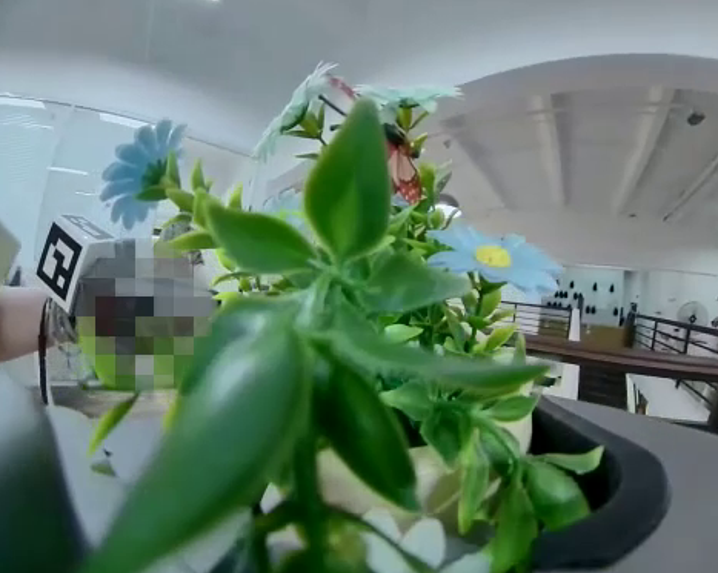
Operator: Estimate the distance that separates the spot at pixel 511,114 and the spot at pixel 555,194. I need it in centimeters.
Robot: around 281 cm
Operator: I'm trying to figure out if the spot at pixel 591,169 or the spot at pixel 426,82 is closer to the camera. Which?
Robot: the spot at pixel 426,82
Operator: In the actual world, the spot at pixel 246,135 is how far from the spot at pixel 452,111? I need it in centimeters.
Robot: around 219 cm
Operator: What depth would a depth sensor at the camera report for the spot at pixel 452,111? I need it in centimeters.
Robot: around 104 cm
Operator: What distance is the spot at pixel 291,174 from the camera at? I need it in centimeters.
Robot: around 226 cm
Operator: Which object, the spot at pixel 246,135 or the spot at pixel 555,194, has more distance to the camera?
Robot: the spot at pixel 555,194
